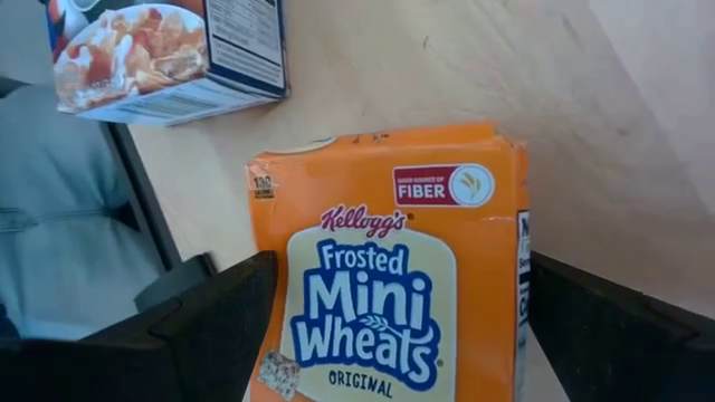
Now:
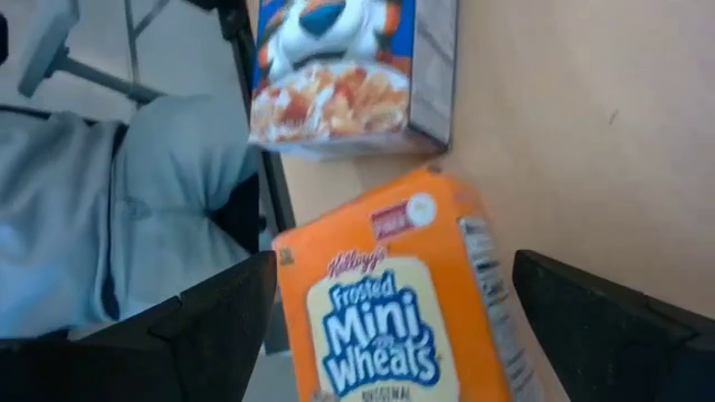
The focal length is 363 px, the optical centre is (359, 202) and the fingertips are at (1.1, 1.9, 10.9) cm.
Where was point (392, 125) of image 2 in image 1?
[194, 70]
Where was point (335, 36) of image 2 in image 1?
out of view
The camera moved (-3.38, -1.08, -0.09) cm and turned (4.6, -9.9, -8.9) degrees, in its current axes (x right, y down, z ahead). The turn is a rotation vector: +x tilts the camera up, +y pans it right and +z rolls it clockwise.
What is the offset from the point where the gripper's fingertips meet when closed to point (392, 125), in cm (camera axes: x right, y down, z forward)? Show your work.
Match in image 1: (194, 70)
Lens distortion: small
Without the rotation = (194, 70) rotated by (-4.6, 9.9, 8.9) degrees = (286, 91)
Parallax in x = 286 - 392 = -106 px
Pixels from centre = 286 - 359 = -73 px
Depth = (focal length * move right - pixels from centre * move ahead) / parallax = (363 * (-3.38) - (-73) * (-0.09)) / (-106) = (-1226.94 - 6.57) / (-106) = -1233.51 / (-106) = 11.6 cm
Right of the camera = (x - centre x) * depth / focal length = (392 - 359) * 11.6 / 363 = 1.1 cm
Down from the camera = (y - centre y) * depth / focal length = (125 - 202) * 11.6 / 363 = -2.5 cm
Offset = (right, down, depth) - fingertips = (1.1, -2.5, 11.6) - (1.1, 1.9, 10.9) = (0.0, -4.4, 0.7) cm
Between the fingers? no
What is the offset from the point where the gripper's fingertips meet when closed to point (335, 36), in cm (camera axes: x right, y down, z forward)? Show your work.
Match in image 1: out of view, so can't triangulate
Estimated depth ~ 12.9 cm
Right of the camera = (x - centre x) * depth / focal length = (335 - 359) * 12.9 / 363 = -0.9 cm
Down from the camera = (y - centre y) * depth / focal length = (36 - 202) * 12.9 / 363 = -5.9 cm
Offset = (right, down, depth) - fingertips = (-0.9, -5.9, 12.9) - (1.1, 1.9, 10.9) = (-2.0, -7.8, 2.0) cm
Between the fingers? no
